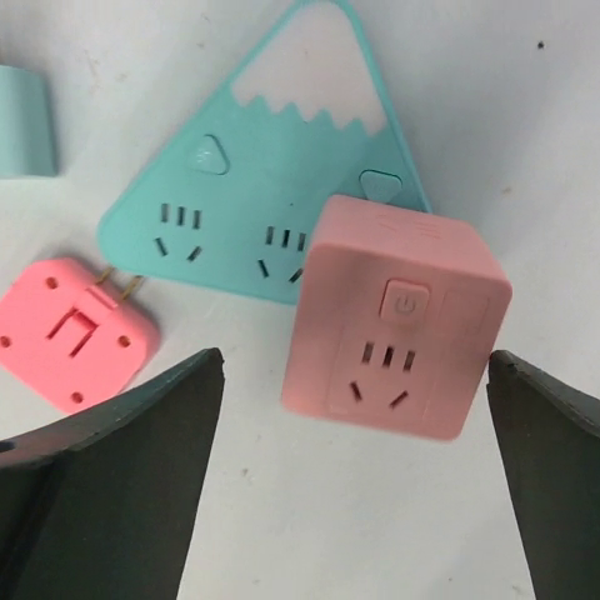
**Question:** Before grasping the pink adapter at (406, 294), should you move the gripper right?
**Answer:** yes

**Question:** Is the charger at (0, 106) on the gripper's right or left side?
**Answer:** Pretty sure it's left.

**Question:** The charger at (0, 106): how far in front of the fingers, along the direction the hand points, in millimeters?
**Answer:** Something like 97 millimeters.

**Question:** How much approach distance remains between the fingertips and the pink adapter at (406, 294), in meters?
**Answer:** 0.006 meters along the approach axis.

